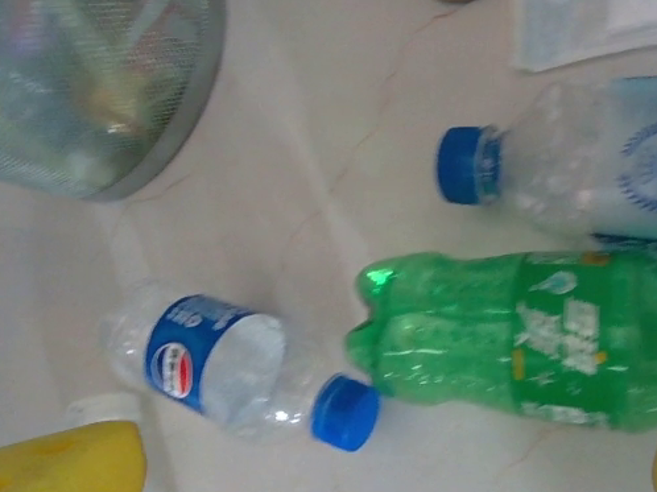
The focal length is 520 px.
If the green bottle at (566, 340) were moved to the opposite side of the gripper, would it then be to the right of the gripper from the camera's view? No
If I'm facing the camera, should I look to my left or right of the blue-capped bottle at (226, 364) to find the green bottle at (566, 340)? Left
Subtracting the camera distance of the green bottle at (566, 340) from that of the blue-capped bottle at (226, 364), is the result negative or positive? Positive
